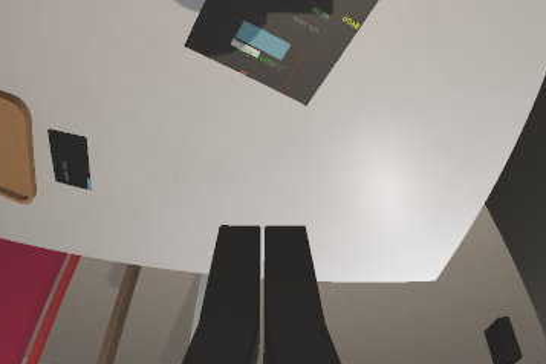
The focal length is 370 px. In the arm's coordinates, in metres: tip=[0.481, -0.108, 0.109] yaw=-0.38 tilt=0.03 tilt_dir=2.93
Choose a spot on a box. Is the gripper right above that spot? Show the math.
Box: at (280, 12)
Going straight down, the gripper lands at: (271, 32)
Offset right in the picture ~ 0.006 m
Offset up in the picture ~ 0.013 m
Picture right, in the arm's axes = (cos(yaw), sin(yaw)) = (cos(-0.38), sin(-0.38)) = (0.929, -0.371)
Picture up, in the arm's axes = (-sin(yaw), cos(yaw)) = (0.371, 0.929)
Move = offset right * picture right + offset up * picture up = 0.006 * (0.929, -0.371) + 0.013 * (0.371, 0.929) = (0.010, 0.010) m
New position = tip + move = (0.481, -0.108) + (0.010, 0.010) = (0.491, -0.098) m
Distance to move = sqrt(0.010**2 + 0.010**2) = 0.014 m
Lined up (within 0.02 m)? 0.014 < 0.02, so yes
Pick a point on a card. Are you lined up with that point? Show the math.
Card: at (69, 158)
Going straight down, the gripper lands at: (271, 32)
Offset right in the picture ~ -0.245 m
Offset up in the picture ~ -0.176 m
Picture right, in the arm's axes = (cos(yaw), sin(yaw)) = (cos(-0.38), sin(-0.38)) = (0.929, -0.371)
Picture up, in the arm's axes = (-sin(yaw), cos(yaw)) = (0.371, 0.929)
Move = offset right * picture right + offset up * picture up = -0.245 * (0.929, -0.371) + (-0.176) * (0.371, 0.929) = (-0.293, -0.073) m
New position = tip + move = (0.481, -0.108) + (-0.293, -0.073) = (0.188, -0.181) m
Distance to move = sqrt((-0.293)**2 + (-0.073)**2) = 0.302 m
Lined up (within 0.02 m)? 0.302 >= 0.02, so no
